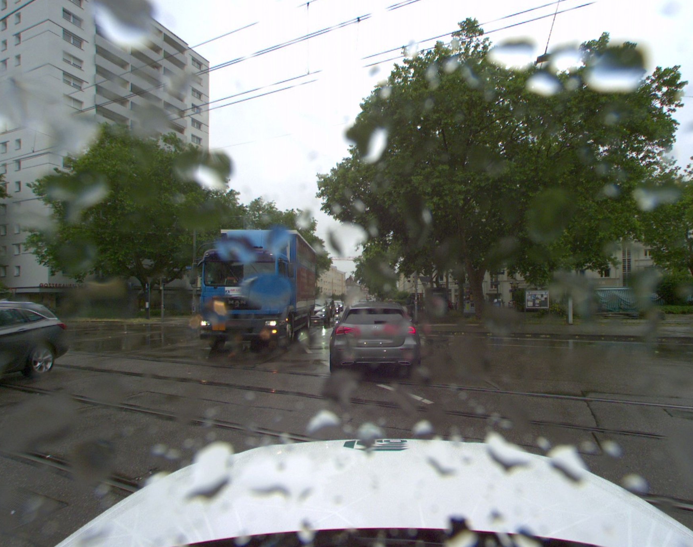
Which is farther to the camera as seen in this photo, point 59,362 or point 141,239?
point 141,239

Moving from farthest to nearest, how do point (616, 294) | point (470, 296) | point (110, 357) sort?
point (616, 294) > point (470, 296) > point (110, 357)

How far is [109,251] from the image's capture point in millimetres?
39383

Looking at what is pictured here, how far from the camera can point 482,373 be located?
7293 millimetres

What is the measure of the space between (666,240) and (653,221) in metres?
6.61

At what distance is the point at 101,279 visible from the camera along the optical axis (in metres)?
46.1

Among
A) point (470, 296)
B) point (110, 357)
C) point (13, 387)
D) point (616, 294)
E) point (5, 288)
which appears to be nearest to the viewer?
point (13, 387)

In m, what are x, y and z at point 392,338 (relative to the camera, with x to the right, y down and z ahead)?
(0.85, 1.16, 6.91)

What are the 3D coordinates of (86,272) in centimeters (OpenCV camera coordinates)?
(-2934, -7, 4613)

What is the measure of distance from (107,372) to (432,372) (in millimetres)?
6737

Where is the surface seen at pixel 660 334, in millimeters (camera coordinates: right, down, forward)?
(13372, 2567, 15580)

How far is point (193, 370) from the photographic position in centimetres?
831

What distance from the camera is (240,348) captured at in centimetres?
1091

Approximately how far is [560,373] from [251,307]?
7924 millimetres

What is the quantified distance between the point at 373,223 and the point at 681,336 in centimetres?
1951

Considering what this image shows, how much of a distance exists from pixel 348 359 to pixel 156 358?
5838 mm

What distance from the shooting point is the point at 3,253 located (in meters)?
55.7

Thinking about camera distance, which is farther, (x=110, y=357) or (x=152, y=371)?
(x=110, y=357)

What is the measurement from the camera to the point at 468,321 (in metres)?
26.0

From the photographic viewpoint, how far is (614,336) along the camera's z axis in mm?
15716

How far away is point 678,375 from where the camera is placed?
22.7ft

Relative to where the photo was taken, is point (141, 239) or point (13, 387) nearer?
point (13, 387)

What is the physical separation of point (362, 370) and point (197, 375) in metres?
3.32
